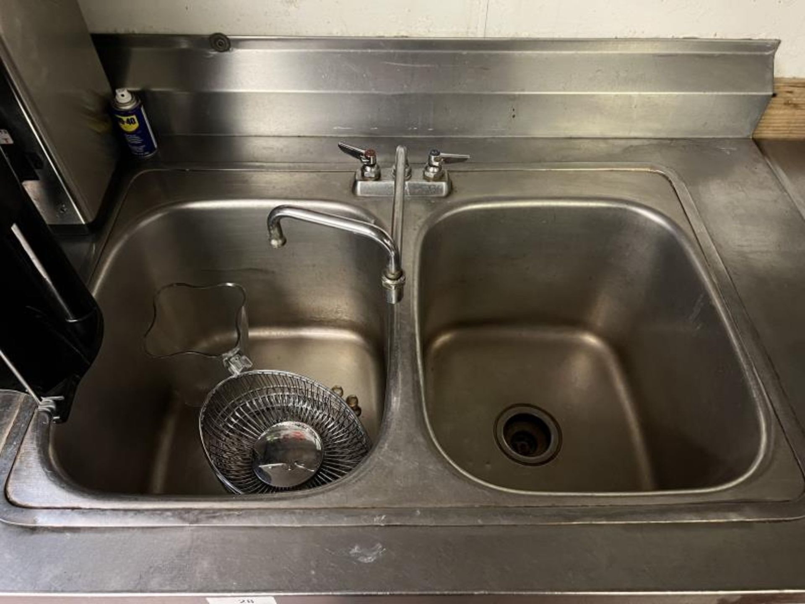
Q1. Does the wd-40 can measure wider than 7 cm across?
A1. no

Q2. Does the right sink basin seen at (581, 352) measure wider than 100 cm across?
A2. no

Q3. What is the real-world size of the wd-40 can at its longest?
A3. 8.9 cm

Q4. What's the depth of the metal colander in this frame?
A4. 92.7 cm

